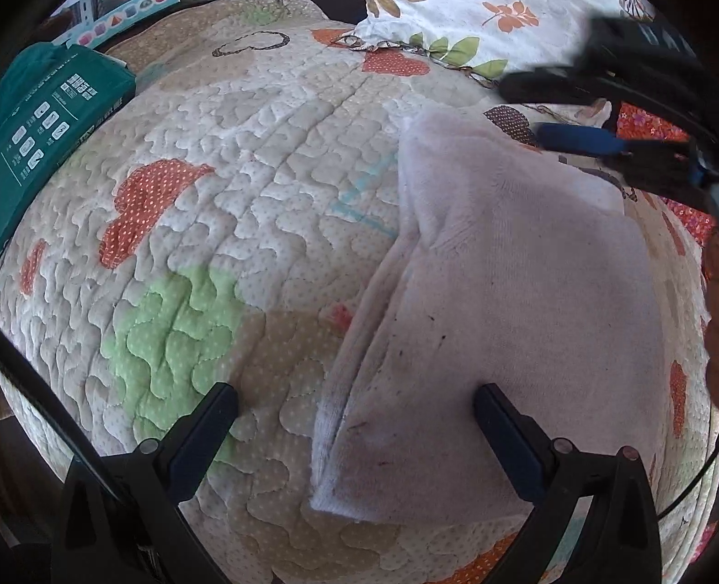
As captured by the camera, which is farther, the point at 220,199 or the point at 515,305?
the point at 220,199

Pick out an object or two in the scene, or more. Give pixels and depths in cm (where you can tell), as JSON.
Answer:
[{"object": "heart-patterned quilt", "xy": [250, 193], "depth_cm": 15.7}, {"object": "teal box", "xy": [44, 133]}, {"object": "pale pink folded cloth", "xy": [519, 308], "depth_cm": 12.3}, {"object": "floral pillow", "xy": [497, 29]}]

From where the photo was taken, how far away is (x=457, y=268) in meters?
0.127

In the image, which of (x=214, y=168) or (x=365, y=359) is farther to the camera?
(x=214, y=168)

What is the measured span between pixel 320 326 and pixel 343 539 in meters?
0.103

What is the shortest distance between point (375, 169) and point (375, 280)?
0.318 feet

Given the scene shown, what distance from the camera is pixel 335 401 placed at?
105 millimetres

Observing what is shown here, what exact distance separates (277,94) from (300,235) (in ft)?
0.547

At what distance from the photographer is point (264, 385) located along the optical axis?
0.111 metres

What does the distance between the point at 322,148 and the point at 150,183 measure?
5.14 inches

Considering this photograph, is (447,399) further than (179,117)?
No

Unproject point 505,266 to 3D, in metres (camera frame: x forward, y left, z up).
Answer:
(0.130, -0.074, 0.014)

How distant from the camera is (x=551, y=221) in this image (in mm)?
143

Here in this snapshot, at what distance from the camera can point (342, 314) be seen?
13.2cm

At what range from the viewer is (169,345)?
110 mm

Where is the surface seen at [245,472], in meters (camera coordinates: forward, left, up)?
(0.096, 0.049, -0.077)

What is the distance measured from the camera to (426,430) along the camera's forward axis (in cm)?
10.0

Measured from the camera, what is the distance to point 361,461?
95 mm
